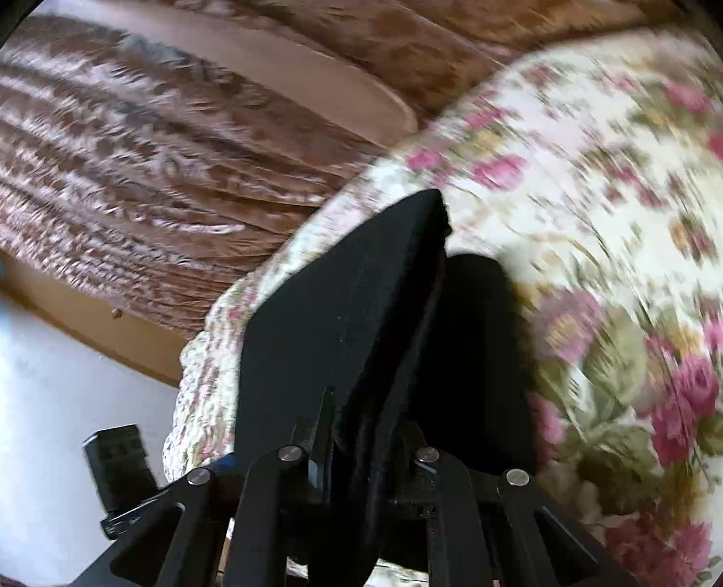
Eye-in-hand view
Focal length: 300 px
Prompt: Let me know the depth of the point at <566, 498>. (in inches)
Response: 3.9 in

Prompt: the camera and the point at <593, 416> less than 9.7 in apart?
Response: Yes

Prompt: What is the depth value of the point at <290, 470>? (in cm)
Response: 7.0 cm

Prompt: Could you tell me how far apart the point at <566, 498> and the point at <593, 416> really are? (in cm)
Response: 4.6 cm

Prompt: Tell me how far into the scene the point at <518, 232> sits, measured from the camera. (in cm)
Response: 21.8 cm

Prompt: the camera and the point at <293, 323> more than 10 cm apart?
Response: Yes

